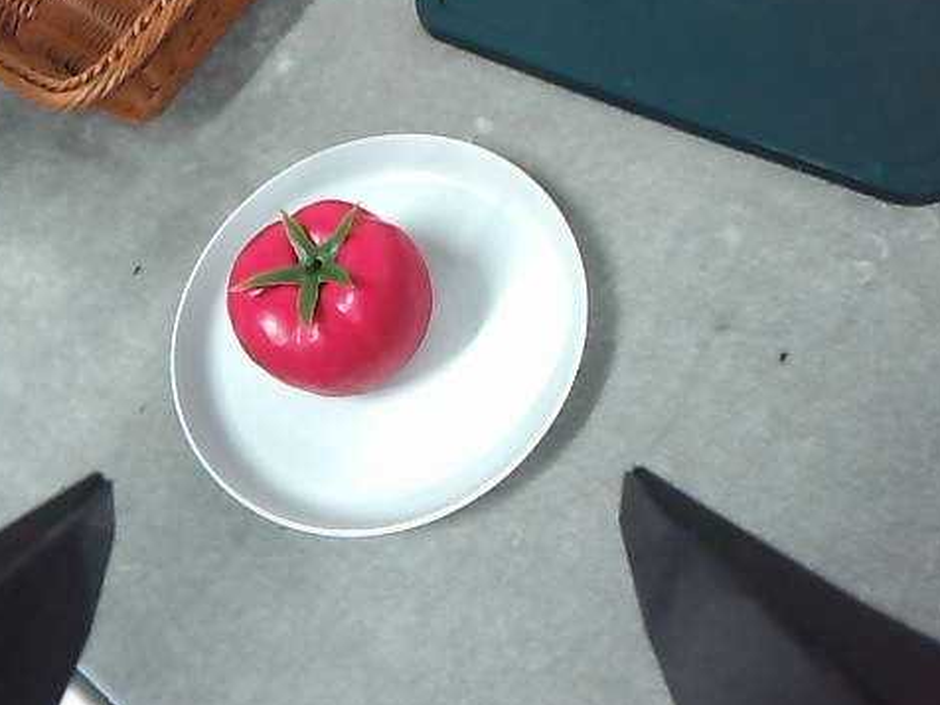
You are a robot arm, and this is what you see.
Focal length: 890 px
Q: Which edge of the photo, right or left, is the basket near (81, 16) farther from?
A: right
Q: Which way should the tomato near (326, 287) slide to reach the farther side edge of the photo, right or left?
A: right
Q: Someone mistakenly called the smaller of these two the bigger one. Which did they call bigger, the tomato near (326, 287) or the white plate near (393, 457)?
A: the tomato
